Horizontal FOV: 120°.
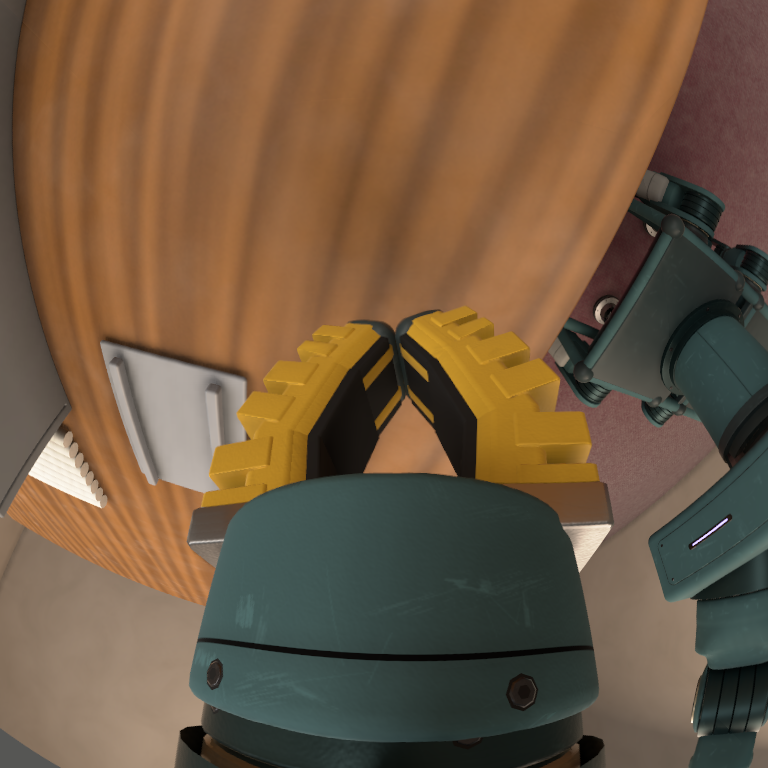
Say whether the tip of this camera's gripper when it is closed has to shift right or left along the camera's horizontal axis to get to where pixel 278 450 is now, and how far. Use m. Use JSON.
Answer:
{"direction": "left", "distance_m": 0.029}

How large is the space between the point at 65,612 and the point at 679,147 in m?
3.40

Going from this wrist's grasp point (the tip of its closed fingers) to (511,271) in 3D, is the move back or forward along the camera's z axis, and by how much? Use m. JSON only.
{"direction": "forward", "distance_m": 0.027}

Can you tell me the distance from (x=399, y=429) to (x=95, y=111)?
0.23m

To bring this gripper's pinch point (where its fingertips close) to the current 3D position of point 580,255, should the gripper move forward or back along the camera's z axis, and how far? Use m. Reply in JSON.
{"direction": "forward", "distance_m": 0.018}

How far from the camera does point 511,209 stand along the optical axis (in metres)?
0.13

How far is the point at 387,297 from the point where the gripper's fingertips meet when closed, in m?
0.05

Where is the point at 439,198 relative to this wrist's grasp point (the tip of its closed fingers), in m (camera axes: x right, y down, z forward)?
(0.016, -0.067, 0.009)

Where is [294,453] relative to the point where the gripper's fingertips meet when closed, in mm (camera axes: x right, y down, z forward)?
(-25, 19, -41)

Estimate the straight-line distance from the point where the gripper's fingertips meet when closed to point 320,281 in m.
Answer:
0.06

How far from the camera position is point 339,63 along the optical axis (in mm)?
93

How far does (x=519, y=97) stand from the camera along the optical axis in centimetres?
9.8

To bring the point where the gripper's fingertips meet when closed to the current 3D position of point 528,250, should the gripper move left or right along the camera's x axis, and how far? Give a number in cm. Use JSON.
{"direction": "right", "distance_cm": 5.5}

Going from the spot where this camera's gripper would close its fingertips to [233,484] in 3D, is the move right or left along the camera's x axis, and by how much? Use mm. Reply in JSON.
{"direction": "left", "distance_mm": 40}

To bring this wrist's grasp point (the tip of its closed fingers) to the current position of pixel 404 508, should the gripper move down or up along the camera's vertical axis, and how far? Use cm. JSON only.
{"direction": "down", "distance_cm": 1.9}

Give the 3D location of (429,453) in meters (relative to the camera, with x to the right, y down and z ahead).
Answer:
(0.029, 0.044, 0.225)

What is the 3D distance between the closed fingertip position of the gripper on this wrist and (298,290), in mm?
69

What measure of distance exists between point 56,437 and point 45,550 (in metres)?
2.48

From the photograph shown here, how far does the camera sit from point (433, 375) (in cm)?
9.2

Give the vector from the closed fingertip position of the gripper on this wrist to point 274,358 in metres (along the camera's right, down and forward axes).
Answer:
(-0.062, -0.009, 0.063)
